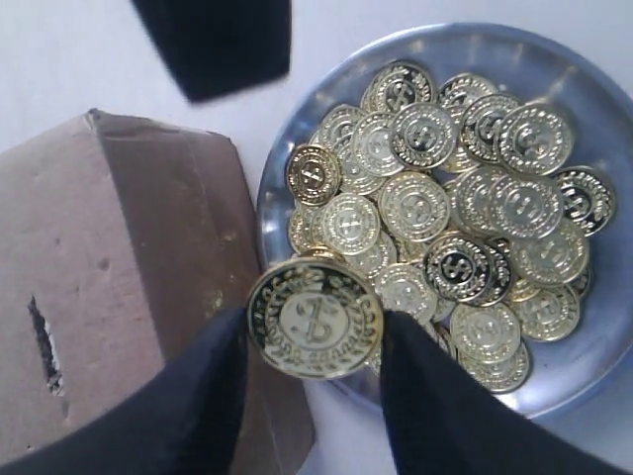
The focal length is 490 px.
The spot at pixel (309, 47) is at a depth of 10.8 inches.
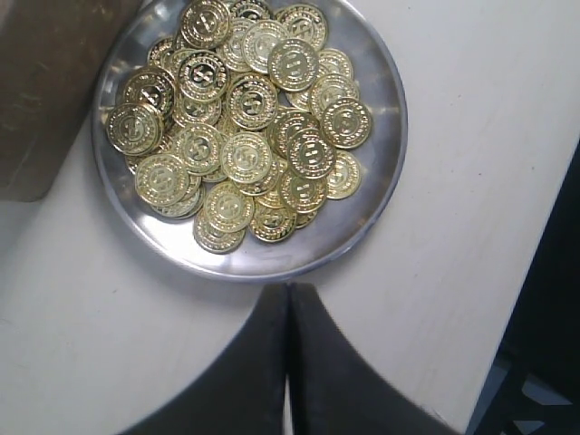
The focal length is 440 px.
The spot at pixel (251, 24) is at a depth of 11.6 inches.
